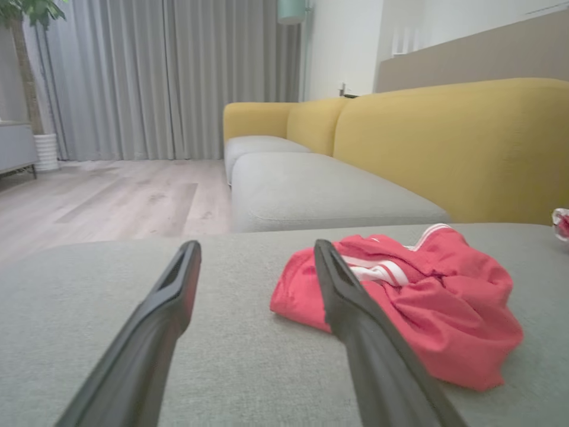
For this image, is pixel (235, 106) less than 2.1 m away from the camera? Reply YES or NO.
NO

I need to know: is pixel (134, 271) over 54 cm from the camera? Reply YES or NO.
NO

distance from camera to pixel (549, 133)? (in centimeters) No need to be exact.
I'd say 72 cm.

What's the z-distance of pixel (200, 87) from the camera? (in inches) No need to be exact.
134 in, roughly.

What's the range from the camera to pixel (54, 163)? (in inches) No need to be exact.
Looks like 105 in.

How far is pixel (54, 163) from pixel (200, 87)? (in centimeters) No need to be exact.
They're about 178 cm apart.

